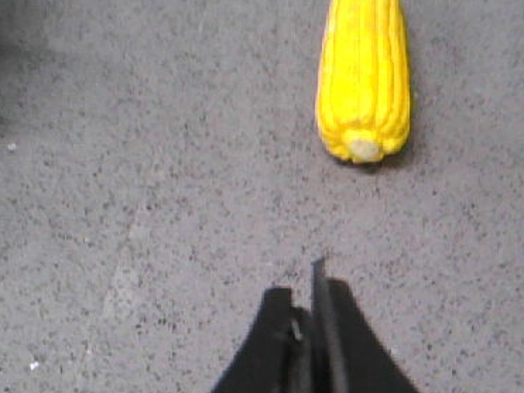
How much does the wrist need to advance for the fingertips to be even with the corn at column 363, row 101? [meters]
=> 0.249
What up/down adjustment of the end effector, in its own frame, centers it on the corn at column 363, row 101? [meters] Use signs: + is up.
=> -0.033
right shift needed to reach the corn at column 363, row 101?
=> Yep
